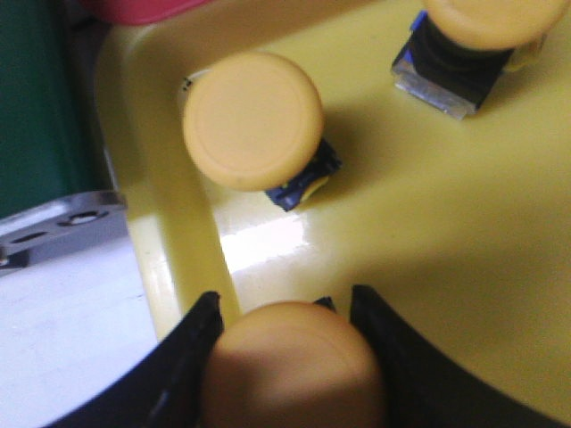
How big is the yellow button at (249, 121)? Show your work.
Physical size: about 3.8 cm
Edges: (183, 121), (323, 121)
Size in pixels = 323 - 183 = 140 px
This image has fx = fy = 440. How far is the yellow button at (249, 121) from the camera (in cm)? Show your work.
Distance = focal length * physical size / size in pixels = 440 * 3.8 / 140 = 11.9 cm
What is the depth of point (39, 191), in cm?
13.1
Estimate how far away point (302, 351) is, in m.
0.09
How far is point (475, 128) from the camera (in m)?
0.18
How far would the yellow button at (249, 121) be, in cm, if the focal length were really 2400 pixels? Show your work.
Distance = focal length * physical size / size in pixels = 2400 * 3.8 / 140 = 65.1 cm
